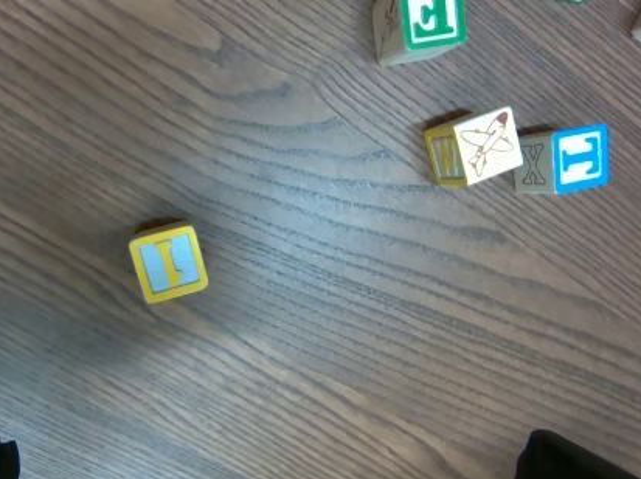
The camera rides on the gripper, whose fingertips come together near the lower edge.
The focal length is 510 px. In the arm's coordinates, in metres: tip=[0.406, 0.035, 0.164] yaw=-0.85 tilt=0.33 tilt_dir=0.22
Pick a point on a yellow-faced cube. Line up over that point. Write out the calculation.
Yellow-faced cube: pixel (165, 253)
Spot straight below the gripper: (194, 291)
Offset right in the picture ≈ -0.014 m
Offset up in the picture ≈ 0.024 m
Picture right, in the arm's axes = (cos(yaw), sin(yaw)) = (cos(-0.85), sin(-0.85)) = (0.660, -0.751)
Picture up, in the arm's axes = (-sin(yaw), cos(yaw)) = (0.751, 0.660)
Move = offset right * picture right + offset up * picture up = -0.014 * (0.660, -0.751) + 0.024 * (0.751, 0.660) = (0.009, 0.026) m
Goal = tip + move = (0.406, 0.035) + (0.009, 0.026) = (0.415, 0.061) m
Distance to move = sqrt(0.009^2 + 0.026^2) = 0.028 m
Already lined up (within 0.02 m)? 0.028 >= 0.02, so no
